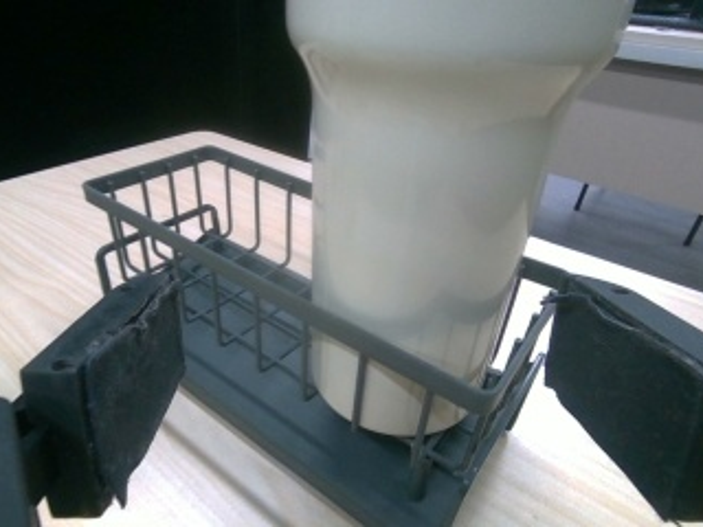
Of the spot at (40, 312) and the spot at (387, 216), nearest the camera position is the spot at (387, 216).
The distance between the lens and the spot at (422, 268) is 15.1 cm.
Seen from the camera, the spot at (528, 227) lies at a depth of 16.2 cm.
